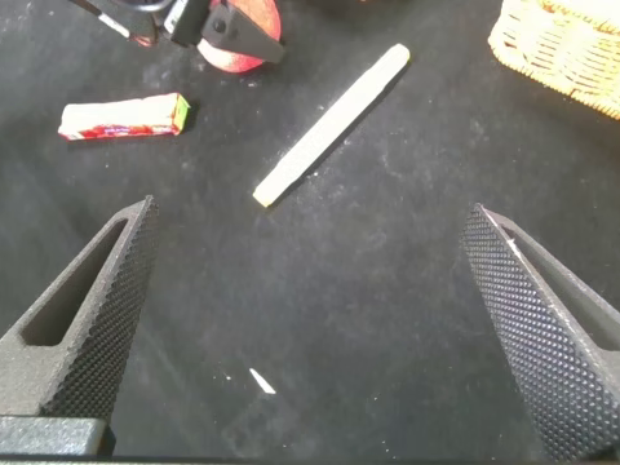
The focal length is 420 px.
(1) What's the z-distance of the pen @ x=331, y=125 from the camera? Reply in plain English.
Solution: The depth of the pen @ x=331, y=125 is 12.3 in.
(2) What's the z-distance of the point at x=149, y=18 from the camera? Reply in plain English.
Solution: The depth of the point at x=149, y=18 is 10.1 in.
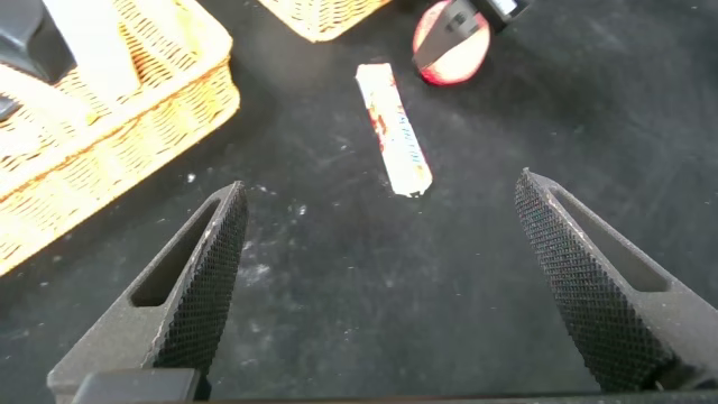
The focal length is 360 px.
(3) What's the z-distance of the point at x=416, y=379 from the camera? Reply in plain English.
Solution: The depth of the point at x=416, y=379 is 9.7 in.
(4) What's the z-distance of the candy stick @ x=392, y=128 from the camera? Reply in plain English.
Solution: The depth of the candy stick @ x=392, y=128 is 12.1 in.
